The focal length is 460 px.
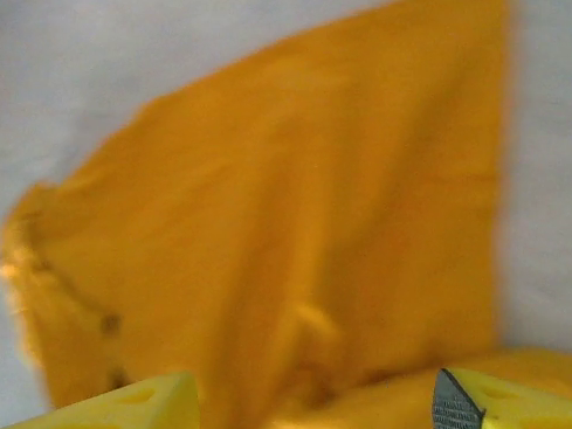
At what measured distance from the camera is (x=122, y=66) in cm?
42.4

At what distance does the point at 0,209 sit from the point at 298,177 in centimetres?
34.8

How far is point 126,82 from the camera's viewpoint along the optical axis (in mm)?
417

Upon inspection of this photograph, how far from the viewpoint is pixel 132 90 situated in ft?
1.35

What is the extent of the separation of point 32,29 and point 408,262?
48.3cm

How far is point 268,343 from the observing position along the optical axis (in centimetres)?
26.8

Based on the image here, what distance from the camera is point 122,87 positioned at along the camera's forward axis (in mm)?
419

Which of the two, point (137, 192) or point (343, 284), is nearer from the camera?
point (343, 284)

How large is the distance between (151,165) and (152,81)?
0.08 metres

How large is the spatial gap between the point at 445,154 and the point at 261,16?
186mm

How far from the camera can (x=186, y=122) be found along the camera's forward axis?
0.37m

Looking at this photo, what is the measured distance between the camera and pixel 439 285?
248mm

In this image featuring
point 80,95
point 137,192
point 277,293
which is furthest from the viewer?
point 80,95

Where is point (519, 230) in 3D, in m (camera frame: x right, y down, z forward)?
(0.125, 0.009, 0.239)

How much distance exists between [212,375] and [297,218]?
0.11 metres

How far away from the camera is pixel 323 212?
273 millimetres

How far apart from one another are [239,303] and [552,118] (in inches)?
8.22

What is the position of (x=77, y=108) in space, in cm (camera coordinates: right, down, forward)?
(-19.7, -10.1, 44.5)

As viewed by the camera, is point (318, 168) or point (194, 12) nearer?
point (318, 168)

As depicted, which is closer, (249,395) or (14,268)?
(249,395)

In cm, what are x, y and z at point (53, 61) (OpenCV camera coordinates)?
(-23.7, -15.6, 47.9)

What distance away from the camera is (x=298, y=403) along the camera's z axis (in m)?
0.24

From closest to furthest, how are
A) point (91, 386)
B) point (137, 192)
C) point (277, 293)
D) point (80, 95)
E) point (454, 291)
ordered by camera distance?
point (454, 291)
point (277, 293)
point (91, 386)
point (137, 192)
point (80, 95)
